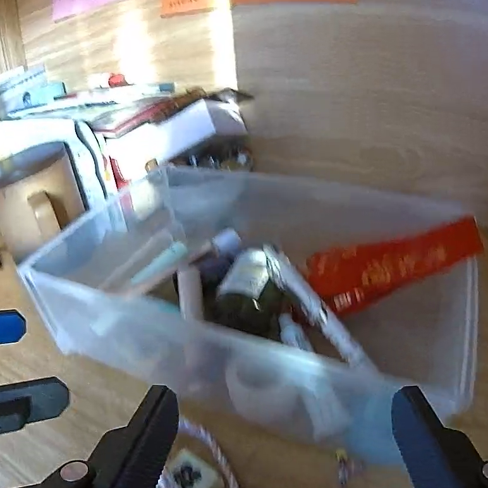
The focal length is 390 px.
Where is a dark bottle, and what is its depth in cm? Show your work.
Location: (249, 300)
Edges: (221, 283), (283, 298)
Span in the image = √((283 - 221)² + (298 - 283)²) = 64 px
True span ≈ 3.9 cm
Depth = focal length · true span / span in the image = 390 · 3.9 / 64 = 23.8 cm
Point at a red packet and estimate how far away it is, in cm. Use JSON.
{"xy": [354, 277], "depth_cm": 24.0}
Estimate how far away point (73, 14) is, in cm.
34.3
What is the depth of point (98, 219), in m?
0.259
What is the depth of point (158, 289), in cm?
26.5
